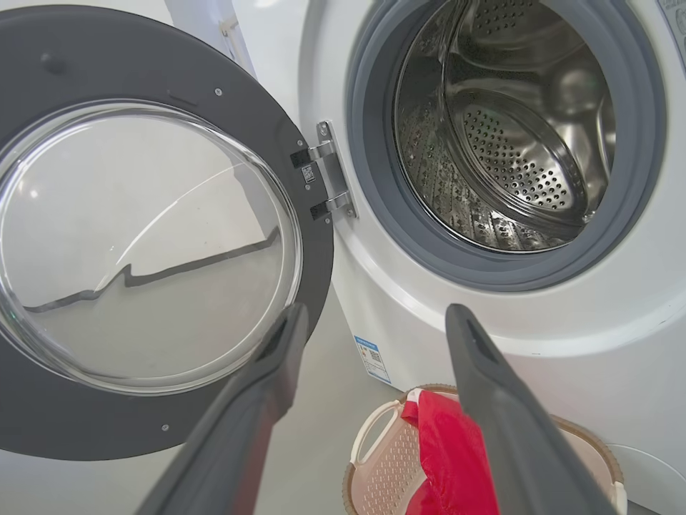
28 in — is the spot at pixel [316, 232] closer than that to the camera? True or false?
true

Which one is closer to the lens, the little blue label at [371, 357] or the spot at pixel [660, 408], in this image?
The spot at pixel [660, 408], I think.

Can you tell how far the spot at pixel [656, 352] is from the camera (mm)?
268 mm.

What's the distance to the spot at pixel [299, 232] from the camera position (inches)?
Roughly 18.2 in.

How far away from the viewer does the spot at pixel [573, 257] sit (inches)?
I'd say 11.9 in.

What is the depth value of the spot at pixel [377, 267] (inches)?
That's 20.5 in.

